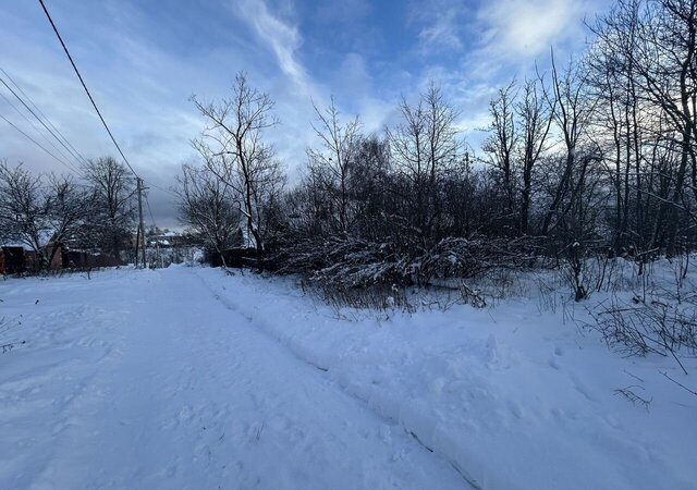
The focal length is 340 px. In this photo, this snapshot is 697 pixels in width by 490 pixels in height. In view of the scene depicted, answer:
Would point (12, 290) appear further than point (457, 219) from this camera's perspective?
Yes

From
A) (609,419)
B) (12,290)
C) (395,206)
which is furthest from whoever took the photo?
(12,290)

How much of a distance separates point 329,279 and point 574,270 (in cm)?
728

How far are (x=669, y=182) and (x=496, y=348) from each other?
39.2ft

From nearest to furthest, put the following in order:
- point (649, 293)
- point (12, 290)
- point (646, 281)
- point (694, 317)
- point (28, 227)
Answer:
1. point (694, 317)
2. point (649, 293)
3. point (646, 281)
4. point (12, 290)
5. point (28, 227)

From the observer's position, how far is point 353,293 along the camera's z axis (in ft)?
32.8

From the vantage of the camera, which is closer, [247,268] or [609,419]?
[609,419]

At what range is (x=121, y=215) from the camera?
4356cm

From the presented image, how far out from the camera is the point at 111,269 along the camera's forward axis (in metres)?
32.8

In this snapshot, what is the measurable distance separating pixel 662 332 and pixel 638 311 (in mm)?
1267

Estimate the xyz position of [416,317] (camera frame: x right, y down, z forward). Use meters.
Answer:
(1.27, 1.35, 6.30)

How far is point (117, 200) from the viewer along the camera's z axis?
156 feet

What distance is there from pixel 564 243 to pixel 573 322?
295cm

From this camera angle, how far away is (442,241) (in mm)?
9820

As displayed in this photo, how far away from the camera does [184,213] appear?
31516 mm

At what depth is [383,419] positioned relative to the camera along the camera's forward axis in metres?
3.79

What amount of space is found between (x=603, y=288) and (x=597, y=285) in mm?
277

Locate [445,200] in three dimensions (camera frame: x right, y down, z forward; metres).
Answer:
(3.18, -1.44, 11.05)

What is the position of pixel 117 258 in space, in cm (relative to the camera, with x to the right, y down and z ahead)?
(-3352, 197, 4900)

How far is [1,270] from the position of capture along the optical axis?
31188mm

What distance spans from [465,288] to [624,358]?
3.42 metres

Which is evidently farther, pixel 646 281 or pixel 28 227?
pixel 28 227

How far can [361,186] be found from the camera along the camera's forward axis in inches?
579
